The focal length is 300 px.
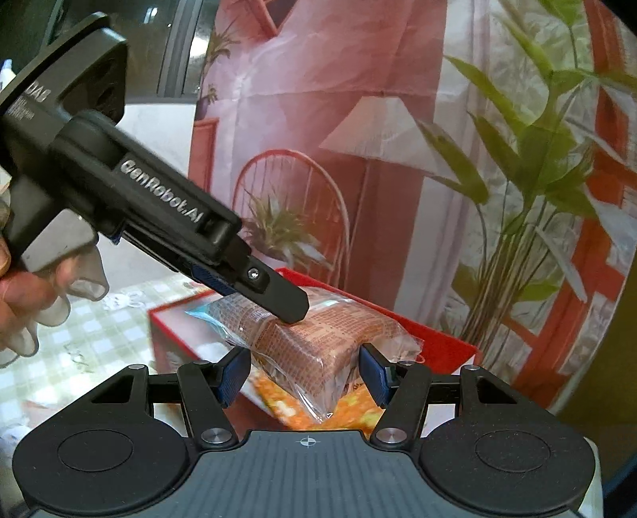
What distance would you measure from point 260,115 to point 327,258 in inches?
16.67

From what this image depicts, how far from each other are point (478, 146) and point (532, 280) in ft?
0.770

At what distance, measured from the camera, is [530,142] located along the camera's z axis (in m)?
0.327

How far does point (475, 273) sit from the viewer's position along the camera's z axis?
0.454 meters

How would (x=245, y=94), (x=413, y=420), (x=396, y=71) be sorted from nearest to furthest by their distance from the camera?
1. (x=413, y=420)
2. (x=396, y=71)
3. (x=245, y=94)

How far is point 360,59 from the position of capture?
47.1cm

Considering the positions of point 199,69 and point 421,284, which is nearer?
point 421,284

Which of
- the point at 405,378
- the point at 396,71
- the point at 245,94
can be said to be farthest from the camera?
the point at 245,94

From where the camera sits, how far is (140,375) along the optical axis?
3.03 inches

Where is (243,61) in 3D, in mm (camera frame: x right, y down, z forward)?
(-189, -650, 703)

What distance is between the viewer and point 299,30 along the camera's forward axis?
0.550 metres

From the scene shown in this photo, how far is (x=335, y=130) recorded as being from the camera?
0.546m

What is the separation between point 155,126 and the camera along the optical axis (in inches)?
38.83

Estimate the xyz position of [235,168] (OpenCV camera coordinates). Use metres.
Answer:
(-0.204, -0.314, 0.792)

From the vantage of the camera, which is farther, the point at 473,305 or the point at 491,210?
the point at 473,305

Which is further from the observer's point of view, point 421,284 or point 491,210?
point 421,284

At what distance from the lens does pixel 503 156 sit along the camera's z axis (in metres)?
0.365

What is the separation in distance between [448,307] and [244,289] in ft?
1.546

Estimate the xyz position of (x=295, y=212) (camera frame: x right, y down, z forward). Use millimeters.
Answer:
(-25, -147, 653)

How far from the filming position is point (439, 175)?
44.3 centimetres

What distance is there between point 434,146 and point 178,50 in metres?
1.302

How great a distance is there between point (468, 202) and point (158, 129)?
3.775 ft

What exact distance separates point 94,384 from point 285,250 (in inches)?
19.57
